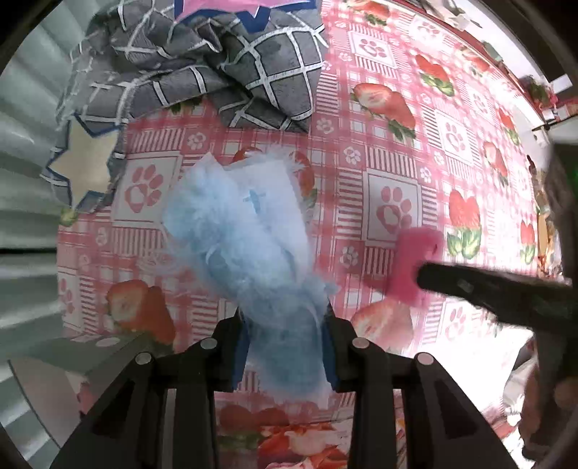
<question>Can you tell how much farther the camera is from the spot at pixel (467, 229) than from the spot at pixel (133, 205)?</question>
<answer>Around 1.4 in deeper.</answer>
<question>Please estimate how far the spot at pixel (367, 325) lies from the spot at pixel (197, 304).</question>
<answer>Approximately 6.1 in.</answer>
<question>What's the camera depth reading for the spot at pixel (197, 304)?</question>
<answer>That's 6.9 in.</answer>
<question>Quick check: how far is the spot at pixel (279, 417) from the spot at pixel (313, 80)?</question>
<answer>approx 13.2 in</answer>
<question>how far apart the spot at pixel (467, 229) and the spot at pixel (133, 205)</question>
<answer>About 14.4 in.</answer>
